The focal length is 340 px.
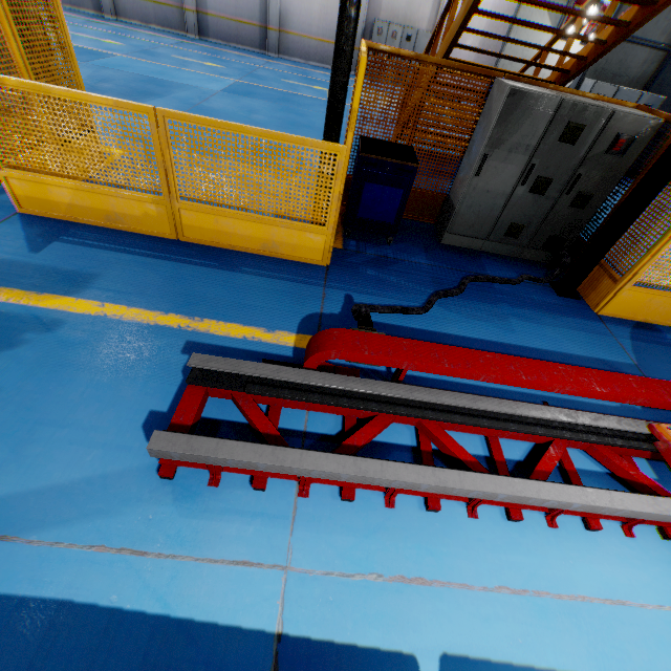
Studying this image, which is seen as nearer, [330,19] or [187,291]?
[187,291]

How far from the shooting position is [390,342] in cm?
286

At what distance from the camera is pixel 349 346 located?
9.01ft

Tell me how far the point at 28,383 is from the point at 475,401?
3.67 meters

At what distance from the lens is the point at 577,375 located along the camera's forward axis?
2963 mm

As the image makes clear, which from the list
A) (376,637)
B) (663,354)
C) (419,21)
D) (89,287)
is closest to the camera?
(376,637)

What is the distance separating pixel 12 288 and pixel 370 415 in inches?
148

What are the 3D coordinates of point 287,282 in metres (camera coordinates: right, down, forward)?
(-0.60, -0.66, 4.20)

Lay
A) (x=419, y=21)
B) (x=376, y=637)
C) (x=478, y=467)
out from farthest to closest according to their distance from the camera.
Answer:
(x=419, y=21) → (x=478, y=467) → (x=376, y=637)

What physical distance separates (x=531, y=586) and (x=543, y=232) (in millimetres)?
5007

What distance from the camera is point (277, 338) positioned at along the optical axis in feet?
11.5

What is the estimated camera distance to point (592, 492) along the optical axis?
2.44m

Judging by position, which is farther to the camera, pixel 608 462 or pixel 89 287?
pixel 89 287

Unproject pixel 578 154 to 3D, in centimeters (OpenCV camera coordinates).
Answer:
(332, -248, 459)

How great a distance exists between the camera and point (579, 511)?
2455 millimetres

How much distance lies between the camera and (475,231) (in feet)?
17.9

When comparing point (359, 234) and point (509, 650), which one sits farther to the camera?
point (359, 234)

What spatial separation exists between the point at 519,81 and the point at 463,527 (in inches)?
222

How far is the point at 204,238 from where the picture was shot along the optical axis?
4.43 m

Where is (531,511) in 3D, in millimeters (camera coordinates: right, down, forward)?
(1553, 1394, 2664)

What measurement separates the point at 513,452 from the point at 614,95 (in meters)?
11.9

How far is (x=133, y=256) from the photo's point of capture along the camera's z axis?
4.05 m

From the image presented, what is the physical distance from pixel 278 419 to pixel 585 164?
5.36 metres
